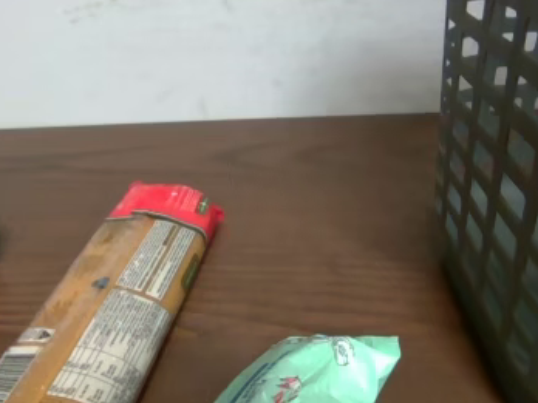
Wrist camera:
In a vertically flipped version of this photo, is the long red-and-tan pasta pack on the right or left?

left

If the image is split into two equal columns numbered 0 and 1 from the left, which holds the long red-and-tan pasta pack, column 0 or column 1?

column 0

